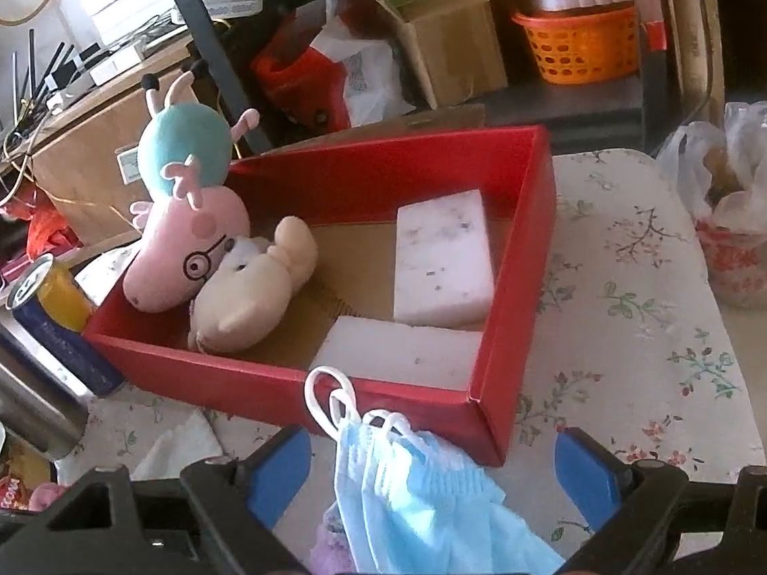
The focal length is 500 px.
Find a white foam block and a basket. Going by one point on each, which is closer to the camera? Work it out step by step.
White foam block: pixel (445, 286), depth ≈ 28.0 cm
Basket: pixel (594, 46), depth ≈ 61.8 cm
Comparison: 28.0 < 61.8
Closer to the camera: white foam block
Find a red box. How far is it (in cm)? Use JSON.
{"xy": [358, 183], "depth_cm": 34.5}
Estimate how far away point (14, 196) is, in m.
0.65
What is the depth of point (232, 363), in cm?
22.5
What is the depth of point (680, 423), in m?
0.21
